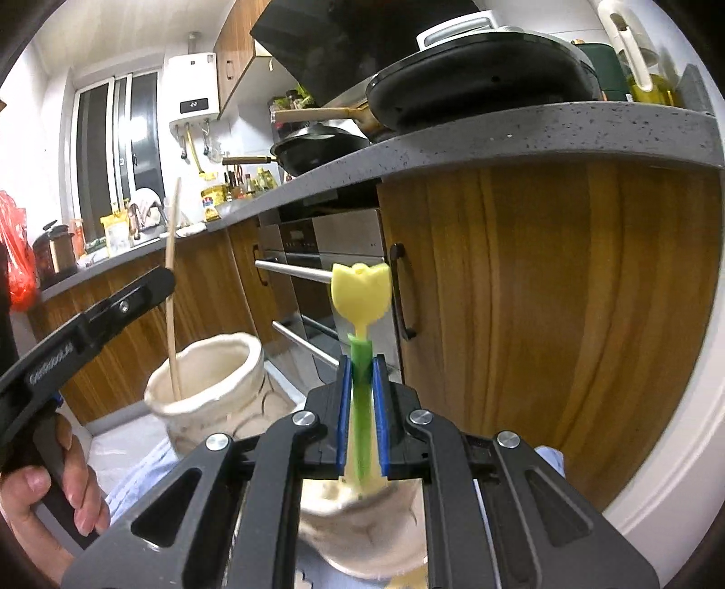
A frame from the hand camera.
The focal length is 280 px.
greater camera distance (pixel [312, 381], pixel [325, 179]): pixel [312, 381]
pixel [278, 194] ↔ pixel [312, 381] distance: 64.9 centimetres
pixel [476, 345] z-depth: 34.0 centimetres
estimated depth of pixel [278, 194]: 57.3 centimetres
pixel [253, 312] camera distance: 132.0 centimetres
